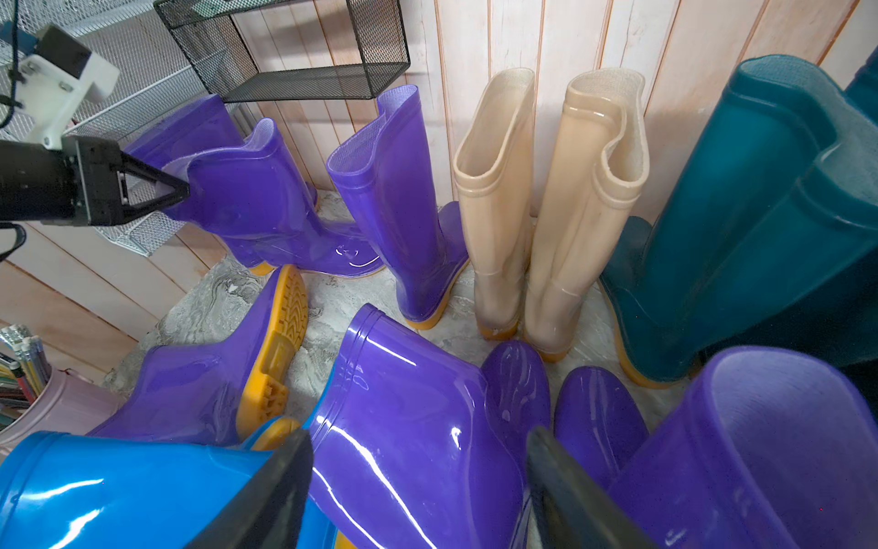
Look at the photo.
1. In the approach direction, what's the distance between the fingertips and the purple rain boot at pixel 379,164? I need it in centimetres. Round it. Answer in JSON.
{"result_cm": 24}
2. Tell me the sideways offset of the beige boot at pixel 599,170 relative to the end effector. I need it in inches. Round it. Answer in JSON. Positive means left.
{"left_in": -4}
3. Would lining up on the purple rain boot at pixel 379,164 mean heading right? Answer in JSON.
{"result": false}
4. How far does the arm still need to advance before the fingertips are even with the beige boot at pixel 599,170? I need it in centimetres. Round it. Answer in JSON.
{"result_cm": 14}
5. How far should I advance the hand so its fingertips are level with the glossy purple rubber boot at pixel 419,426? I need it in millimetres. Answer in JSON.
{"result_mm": 100}
